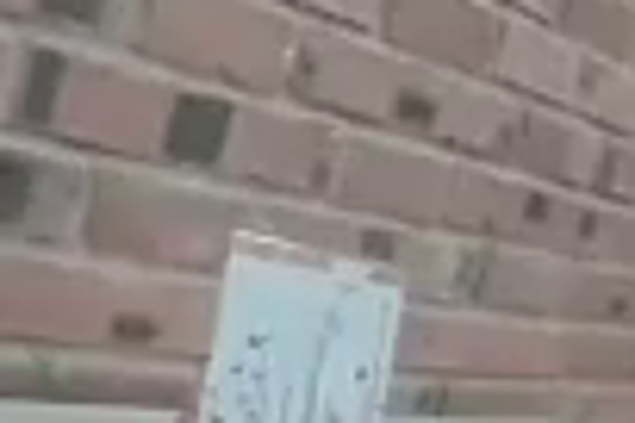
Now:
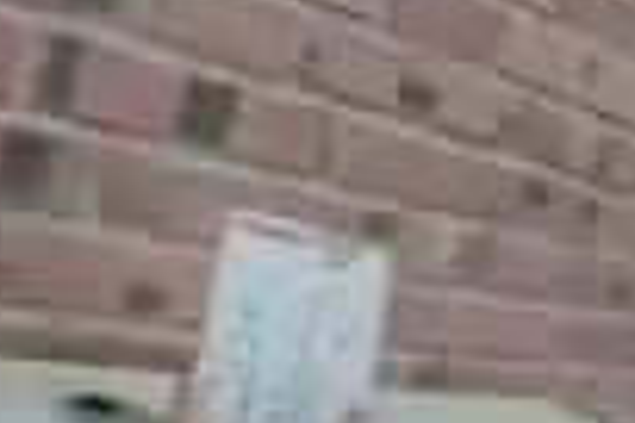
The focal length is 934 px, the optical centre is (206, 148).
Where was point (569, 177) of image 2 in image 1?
[569, 189]
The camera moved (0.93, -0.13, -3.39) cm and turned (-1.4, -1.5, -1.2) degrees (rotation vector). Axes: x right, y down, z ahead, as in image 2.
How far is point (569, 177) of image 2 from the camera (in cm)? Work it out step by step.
Same point in image 1: (569, 189)
Lens distortion: too large to triangulate
Estimated depth ≈ 82.0 cm
